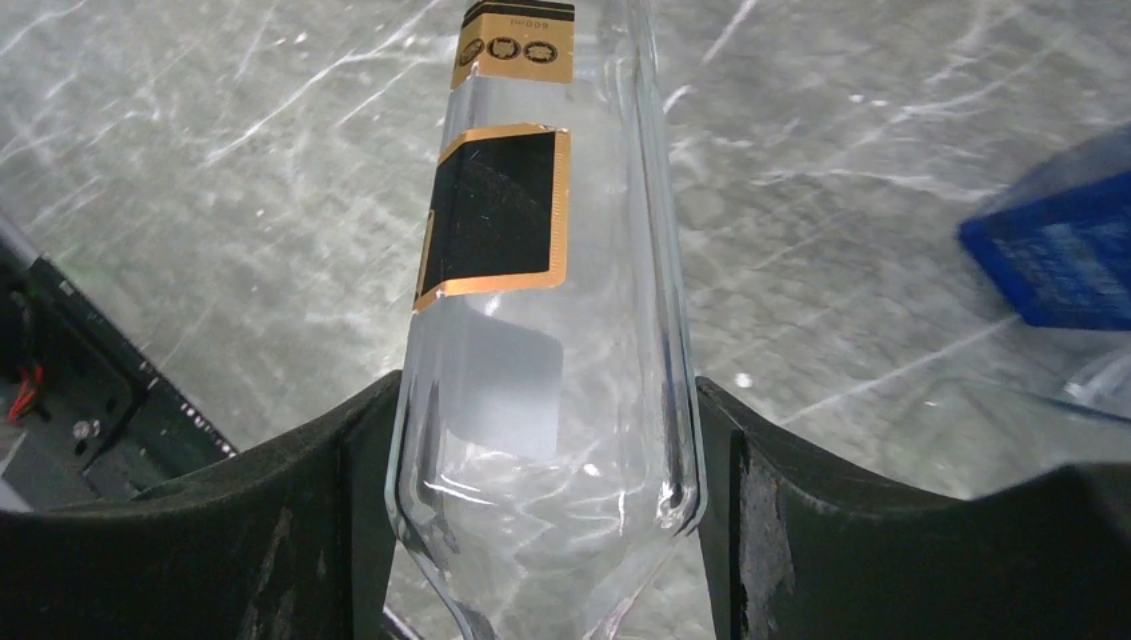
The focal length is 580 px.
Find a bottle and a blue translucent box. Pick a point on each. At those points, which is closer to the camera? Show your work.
Bottle: pixel (547, 499), depth ~ 11.2 cm
Blue translucent box: pixel (1050, 246), depth ~ 20.7 cm
Depths: 11.2 < 20.7
Closer to the camera: bottle
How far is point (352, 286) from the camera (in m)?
0.33
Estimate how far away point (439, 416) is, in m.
0.12
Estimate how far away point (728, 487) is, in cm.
11.2
